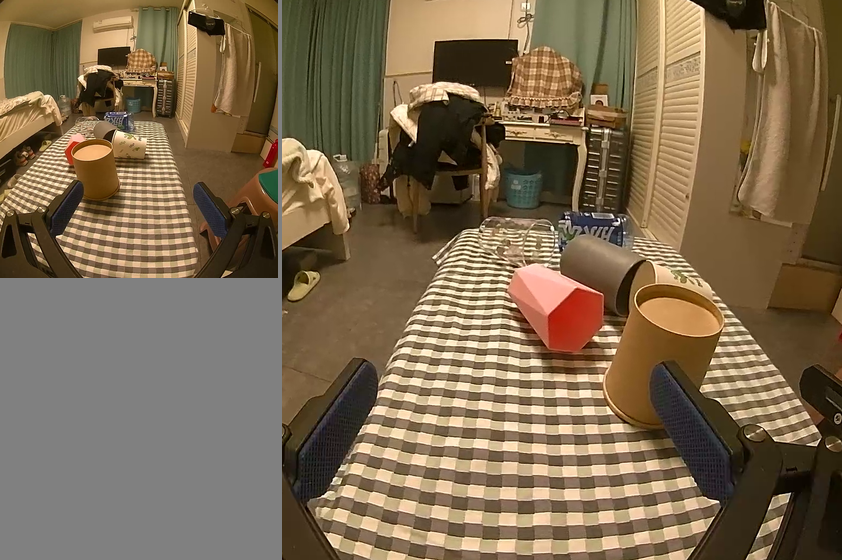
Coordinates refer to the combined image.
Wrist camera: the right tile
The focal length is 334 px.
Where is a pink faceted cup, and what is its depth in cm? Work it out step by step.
Location: (558, 312)
Edge pixels: (539, 336), (569, 277)
Span in the image = sqrt((569 - 539)**2 + (336 - 277)**2) = 66 px
Real span ~ 5.9 cm
Distance = focal length * real span / span in the image = 334 * 5.9 / 66 = 29.9 cm
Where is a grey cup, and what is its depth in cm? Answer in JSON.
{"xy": [601, 268], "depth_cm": 36.1}
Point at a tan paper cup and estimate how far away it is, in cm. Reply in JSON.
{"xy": [663, 352], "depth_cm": 20.2}
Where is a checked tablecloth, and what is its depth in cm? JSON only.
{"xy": [525, 439], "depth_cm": 21.7}
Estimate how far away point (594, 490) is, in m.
0.177
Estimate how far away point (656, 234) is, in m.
1.801
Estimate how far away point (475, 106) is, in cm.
167.0
